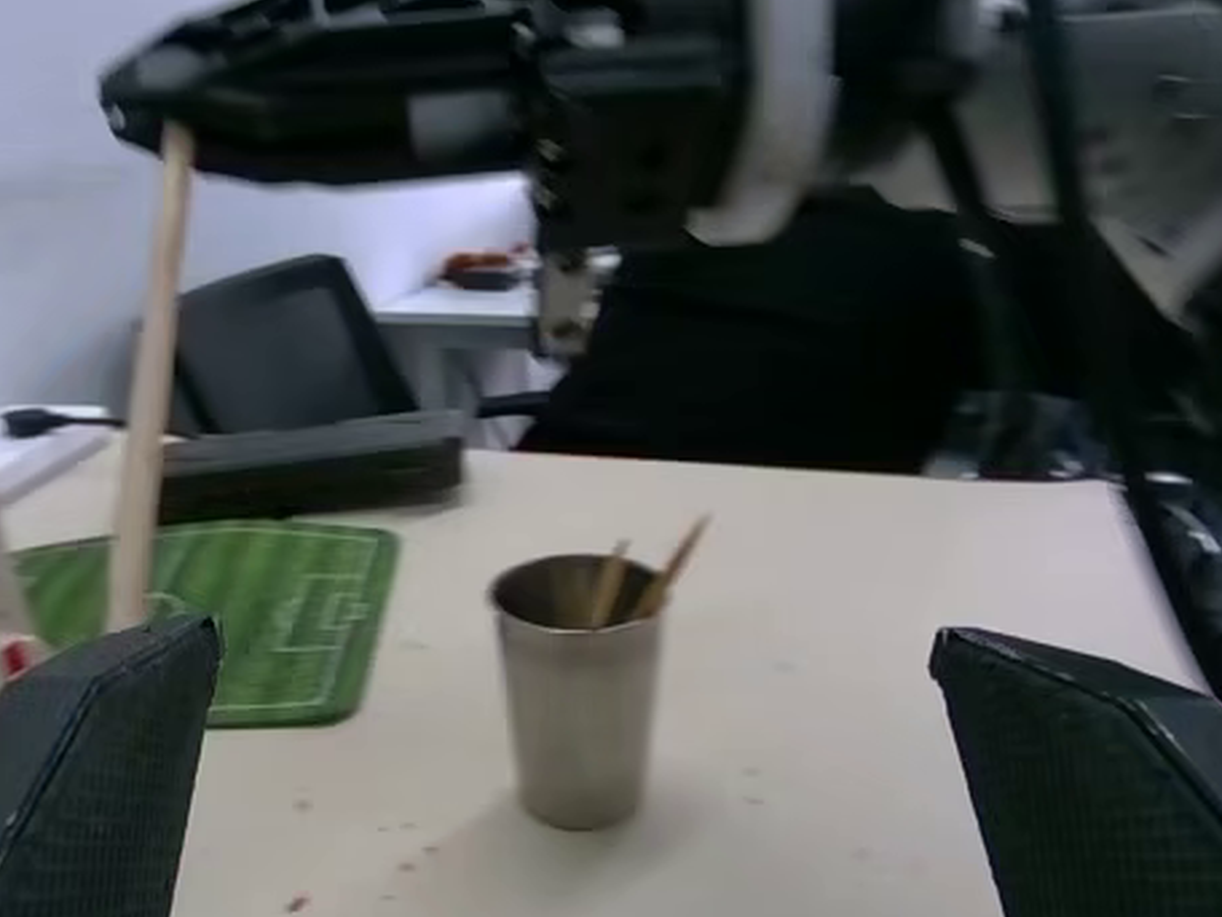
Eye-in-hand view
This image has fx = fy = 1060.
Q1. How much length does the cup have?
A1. 3.9 in

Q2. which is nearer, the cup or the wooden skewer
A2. The wooden skewer

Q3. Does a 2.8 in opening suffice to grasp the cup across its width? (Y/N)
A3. Y

